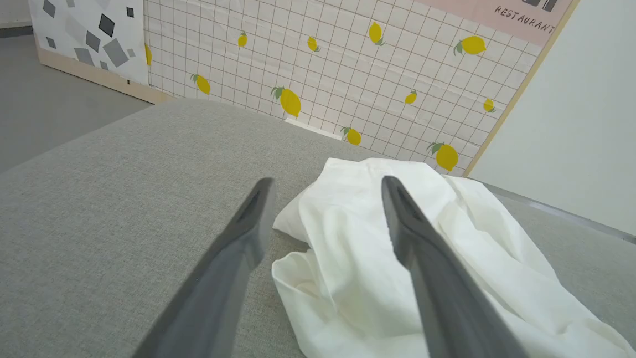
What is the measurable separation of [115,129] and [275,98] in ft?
2.32

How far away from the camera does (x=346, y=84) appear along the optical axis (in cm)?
91.3

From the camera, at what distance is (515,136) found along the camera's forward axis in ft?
3.44

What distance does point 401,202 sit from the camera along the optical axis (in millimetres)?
97

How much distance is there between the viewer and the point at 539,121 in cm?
99.9

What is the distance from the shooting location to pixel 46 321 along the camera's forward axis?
0.16m

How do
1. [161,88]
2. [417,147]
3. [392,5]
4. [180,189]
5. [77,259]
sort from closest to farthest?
[77,259] → [180,189] → [392,5] → [417,147] → [161,88]

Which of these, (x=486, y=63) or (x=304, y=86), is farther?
(x=304, y=86)

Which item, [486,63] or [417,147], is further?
[417,147]

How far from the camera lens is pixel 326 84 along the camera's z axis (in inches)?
36.57

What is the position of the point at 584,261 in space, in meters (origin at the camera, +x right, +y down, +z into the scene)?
(0.367, 0.114, 0.362)

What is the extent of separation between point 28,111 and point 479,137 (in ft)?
5.20

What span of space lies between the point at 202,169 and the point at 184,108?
0.615ft

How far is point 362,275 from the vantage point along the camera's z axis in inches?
6.93

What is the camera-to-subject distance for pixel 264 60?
933 millimetres

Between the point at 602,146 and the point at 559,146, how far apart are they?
15.4 centimetres

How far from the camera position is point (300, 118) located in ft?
3.33

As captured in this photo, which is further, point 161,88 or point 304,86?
point 161,88

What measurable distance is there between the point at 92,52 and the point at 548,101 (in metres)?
1.80

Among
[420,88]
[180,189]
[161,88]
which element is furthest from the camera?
[161,88]

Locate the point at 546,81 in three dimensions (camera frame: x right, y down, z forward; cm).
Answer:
(81.0, -34.5, 92.2)

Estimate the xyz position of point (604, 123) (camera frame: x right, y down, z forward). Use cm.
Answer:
(106.3, -20.5, 95.1)

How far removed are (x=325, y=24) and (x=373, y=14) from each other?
0.15m
